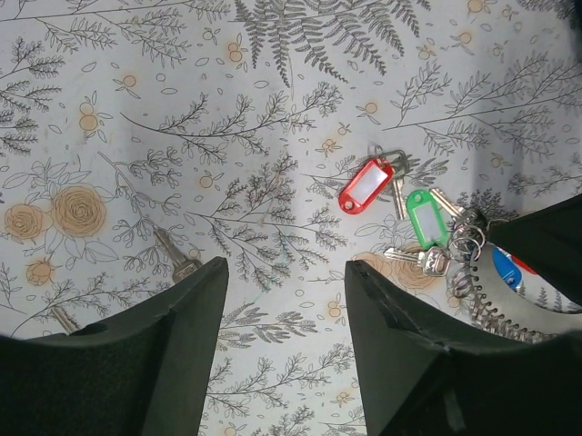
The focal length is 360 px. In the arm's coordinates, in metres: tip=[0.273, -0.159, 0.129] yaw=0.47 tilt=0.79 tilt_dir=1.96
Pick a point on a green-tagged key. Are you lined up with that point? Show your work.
Green-tagged key: pixel (429, 226)
Going straight down, the gripper lands at: (274, 233)
Offset right in the picture ≈ 0.120 m
Offset up in the picture ≈ 0.004 m
Picture right, in the arm's axes = (cos(yaw), sin(yaw)) = (cos(0.47), sin(0.47)) = (0.892, 0.453)
Picture up, in the arm's axes = (-sin(yaw), cos(yaw)) = (-0.453, 0.892)
Move = offset right · picture right + offset up · picture up = 0.120 · (0.892, 0.453) + 0.004 · (-0.453, 0.892) = (0.105, 0.058) m
Goal = tip + move = (0.273, -0.159) + (0.105, 0.058) = (0.378, -0.101) m
Distance to move = √(0.105² + 0.058²) = 0.120 m
Lined up (within 0.02 m)? 0.120 ≥ 0.02, so no
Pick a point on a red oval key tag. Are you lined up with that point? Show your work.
Red oval key tag: pixel (375, 176)
Going straight down, the gripper lands at: (274, 233)
Offset right in the picture ≈ 0.075 m
Offset up in the picture ≈ 0.042 m
Picture right, in the arm's axes = (cos(yaw), sin(yaw)) = (cos(0.47), sin(0.47)) = (0.892, 0.453)
Picture up, in the arm's axes = (-sin(yaw), cos(yaw)) = (-0.453, 0.892)
Move = offset right · picture right + offset up · picture up = 0.075 · (0.892, 0.453) + 0.042 · (-0.453, 0.892) = (0.048, 0.071) m
Goal = tip + move = (0.273, -0.159) + (0.048, 0.071) = (0.321, -0.088) m
Distance to move = √(0.048² + 0.071²) = 0.086 m
Lined up (within 0.02 m)? 0.086 ≥ 0.02, so no
